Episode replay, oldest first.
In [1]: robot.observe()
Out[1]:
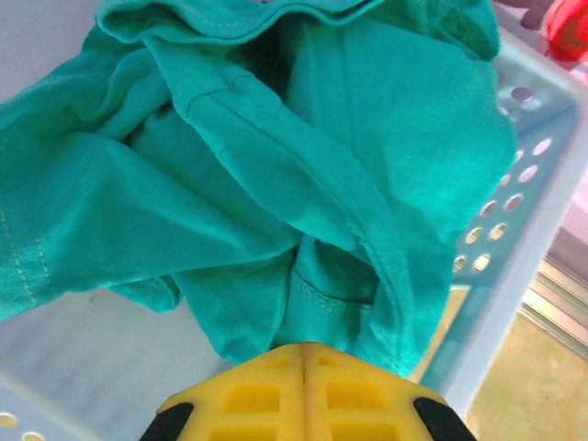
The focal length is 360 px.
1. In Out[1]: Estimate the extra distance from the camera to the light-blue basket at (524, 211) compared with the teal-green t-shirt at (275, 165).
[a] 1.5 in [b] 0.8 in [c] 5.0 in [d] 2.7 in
[a]
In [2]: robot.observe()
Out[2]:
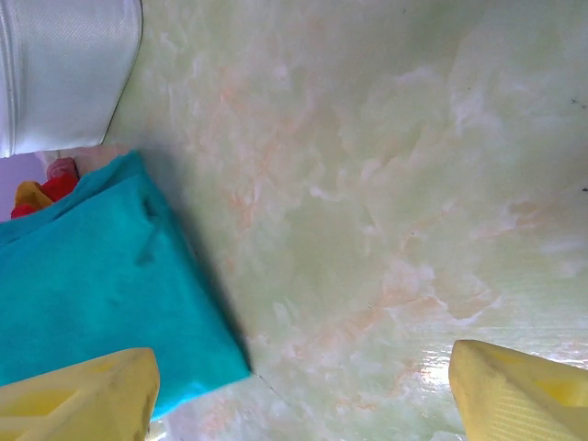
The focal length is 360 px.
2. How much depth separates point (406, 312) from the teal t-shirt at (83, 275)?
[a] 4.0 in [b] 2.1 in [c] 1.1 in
[a]
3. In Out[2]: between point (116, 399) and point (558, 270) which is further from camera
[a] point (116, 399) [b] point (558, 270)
[b]
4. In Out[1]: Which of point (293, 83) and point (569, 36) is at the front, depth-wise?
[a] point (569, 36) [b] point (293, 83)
[b]
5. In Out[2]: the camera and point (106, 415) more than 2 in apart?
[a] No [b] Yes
[b]
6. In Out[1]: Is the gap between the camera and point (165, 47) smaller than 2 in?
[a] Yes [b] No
[b]
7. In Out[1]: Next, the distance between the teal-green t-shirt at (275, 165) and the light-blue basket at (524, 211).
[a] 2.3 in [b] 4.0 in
[b]
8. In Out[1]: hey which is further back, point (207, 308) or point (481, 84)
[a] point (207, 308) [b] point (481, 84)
[a]
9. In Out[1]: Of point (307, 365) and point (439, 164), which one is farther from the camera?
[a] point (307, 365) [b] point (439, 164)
[b]
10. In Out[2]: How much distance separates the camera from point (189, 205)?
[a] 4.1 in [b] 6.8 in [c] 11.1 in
[c]
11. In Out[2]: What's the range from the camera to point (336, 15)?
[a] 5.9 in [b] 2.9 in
[a]
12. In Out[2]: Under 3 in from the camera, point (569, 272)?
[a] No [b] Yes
[a]
